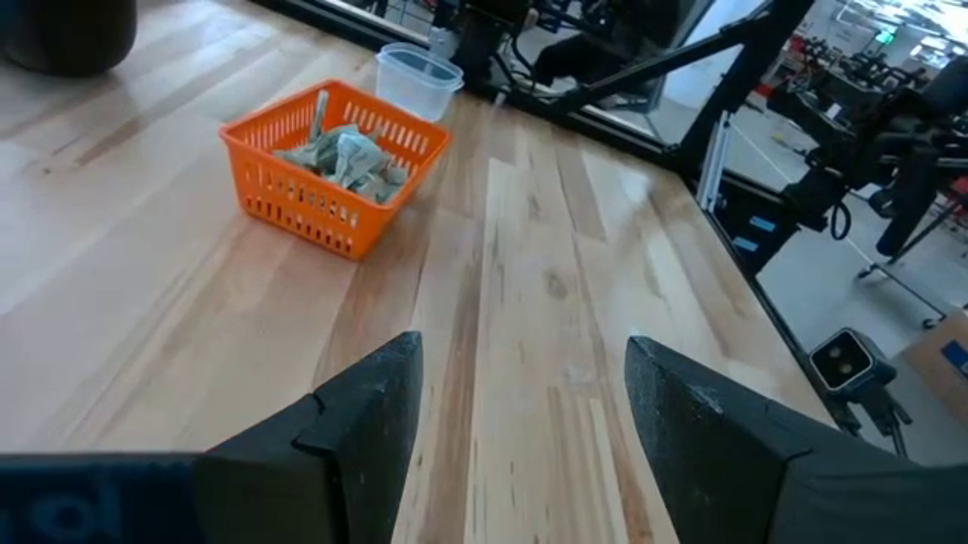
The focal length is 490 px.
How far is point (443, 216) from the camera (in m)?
0.41
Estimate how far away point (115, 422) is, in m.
0.20
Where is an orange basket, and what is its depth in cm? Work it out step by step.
Location: (288, 197)
Edges: (236, 121), (407, 199)
Size in pixels = sqrt((407 - 236)^2 + (199 - 121)^2) = 188 px
Real size ≈ 11.8 cm
Depth = focal length * real size / size in pixels = 490 * 11.8 / 188 = 30.8 cm
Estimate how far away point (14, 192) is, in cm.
27.0
